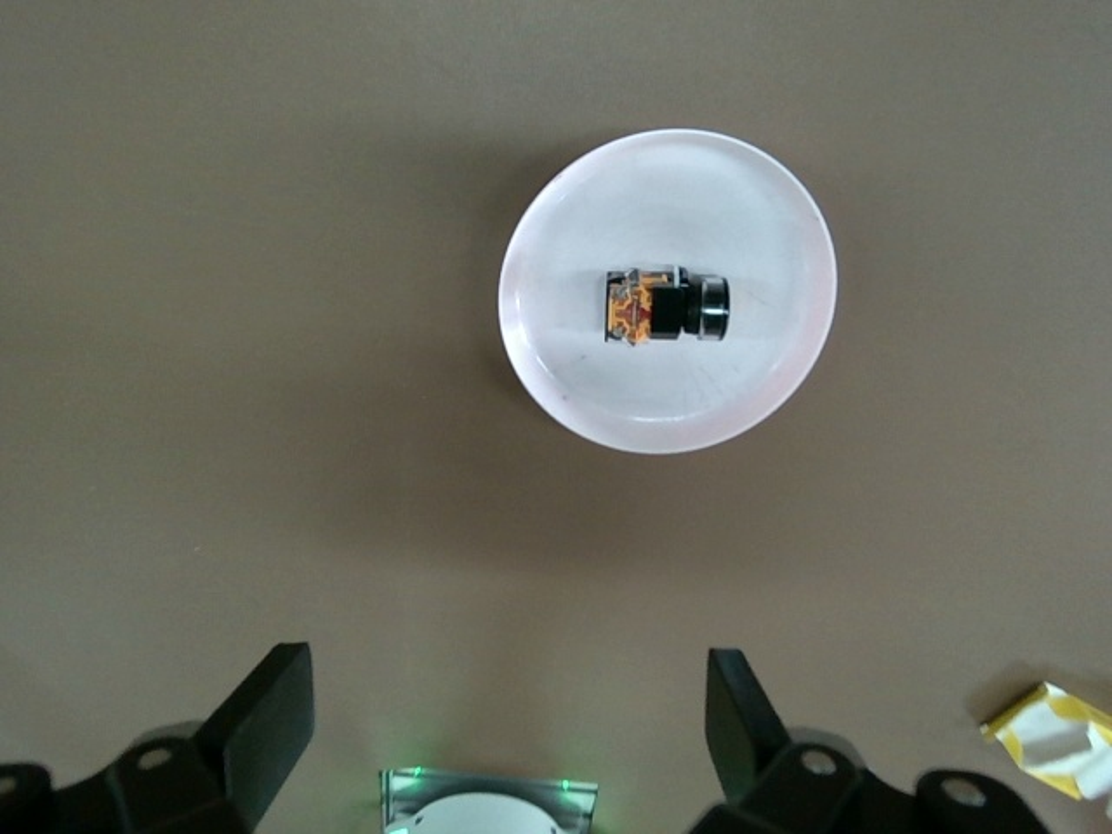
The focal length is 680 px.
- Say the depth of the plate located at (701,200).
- around 358 millimetres
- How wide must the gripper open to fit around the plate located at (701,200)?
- around 184 millimetres
